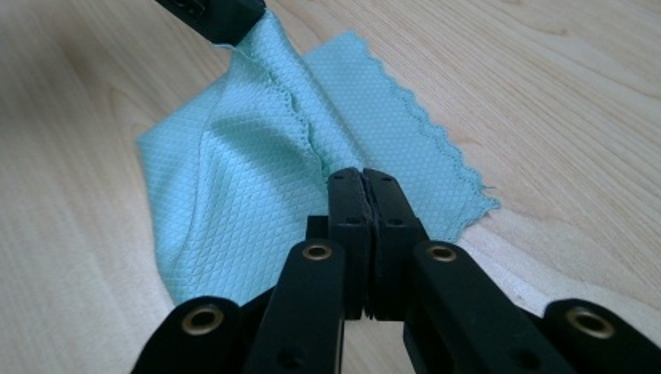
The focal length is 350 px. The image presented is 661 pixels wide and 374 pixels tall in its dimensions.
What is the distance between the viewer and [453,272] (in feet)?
0.214

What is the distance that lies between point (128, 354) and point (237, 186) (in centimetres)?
8.7

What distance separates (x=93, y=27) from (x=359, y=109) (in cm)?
17.5

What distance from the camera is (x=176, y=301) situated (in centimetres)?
14.0

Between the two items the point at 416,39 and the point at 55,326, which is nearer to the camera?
the point at 55,326

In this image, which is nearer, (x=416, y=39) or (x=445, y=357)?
(x=445, y=357)

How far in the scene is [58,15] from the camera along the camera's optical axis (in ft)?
0.719

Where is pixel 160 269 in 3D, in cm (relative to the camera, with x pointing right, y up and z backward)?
(-7.4, -3.6, -15.1)

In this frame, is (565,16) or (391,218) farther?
(565,16)

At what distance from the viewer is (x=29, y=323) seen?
5.71 inches

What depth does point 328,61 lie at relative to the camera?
0.634ft

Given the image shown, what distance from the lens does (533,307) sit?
14.2 cm

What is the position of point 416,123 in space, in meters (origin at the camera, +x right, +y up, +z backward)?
(0.044, 0.032, -0.176)

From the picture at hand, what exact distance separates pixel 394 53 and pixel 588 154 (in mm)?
112

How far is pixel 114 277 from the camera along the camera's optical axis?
15.2cm

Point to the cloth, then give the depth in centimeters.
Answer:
(232, 187), 11.9 centimeters

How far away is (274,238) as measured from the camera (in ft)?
0.372

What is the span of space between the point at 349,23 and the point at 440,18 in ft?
0.180
